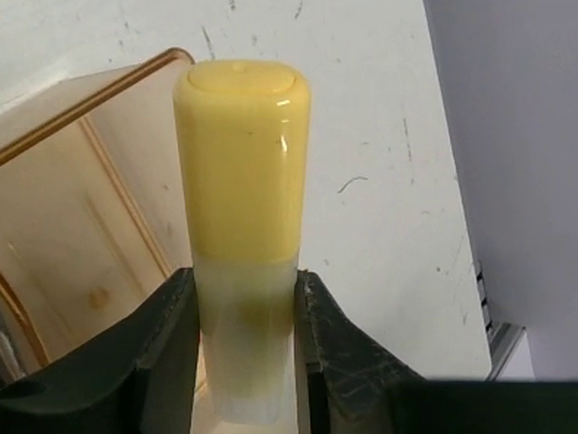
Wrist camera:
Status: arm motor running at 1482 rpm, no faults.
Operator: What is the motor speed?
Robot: The arm motor is running at 1482 rpm.
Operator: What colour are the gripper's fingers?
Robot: The gripper's fingers are black.
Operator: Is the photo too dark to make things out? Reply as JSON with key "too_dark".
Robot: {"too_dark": false}
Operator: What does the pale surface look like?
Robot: It is a whitish, flat surface with scattered dark scuffs and marks.
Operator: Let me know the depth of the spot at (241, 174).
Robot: about 111mm
